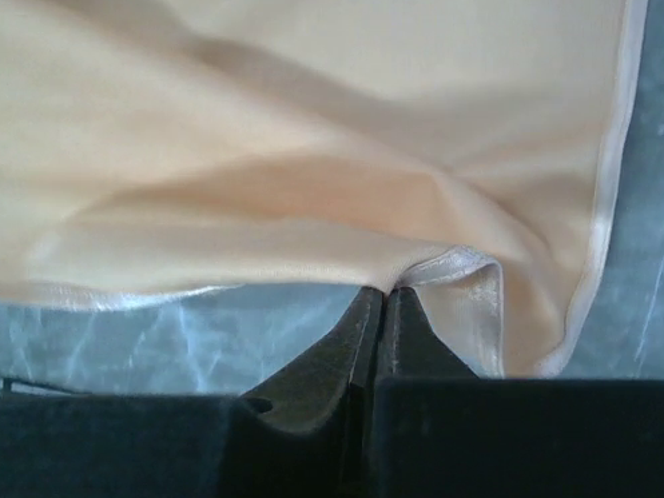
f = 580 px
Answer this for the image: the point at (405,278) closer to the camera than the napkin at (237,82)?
yes
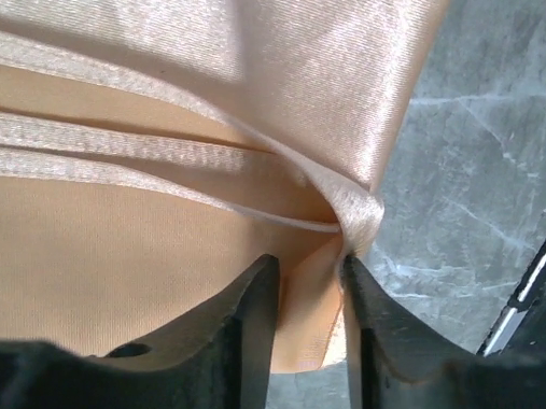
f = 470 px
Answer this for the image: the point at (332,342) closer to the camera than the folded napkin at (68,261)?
no
